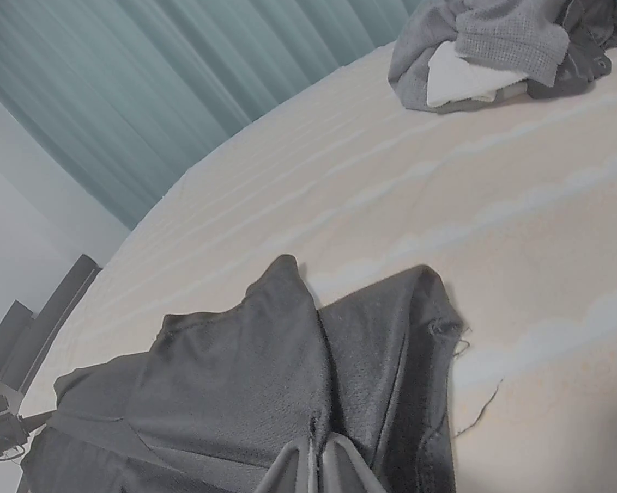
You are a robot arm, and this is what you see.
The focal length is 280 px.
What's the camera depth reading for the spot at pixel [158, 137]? 169.9 centimeters
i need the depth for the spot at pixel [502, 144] 17.7 centimeters
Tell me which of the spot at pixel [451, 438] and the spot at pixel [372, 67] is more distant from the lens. the spot at pixel [372, 67]
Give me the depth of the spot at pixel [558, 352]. 7.7 centimeters
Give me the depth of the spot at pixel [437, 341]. 10.2 centimeters
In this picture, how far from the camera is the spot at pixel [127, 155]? 183.0 centimeters
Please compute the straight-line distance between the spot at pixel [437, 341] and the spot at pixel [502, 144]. 16.3 centimeters
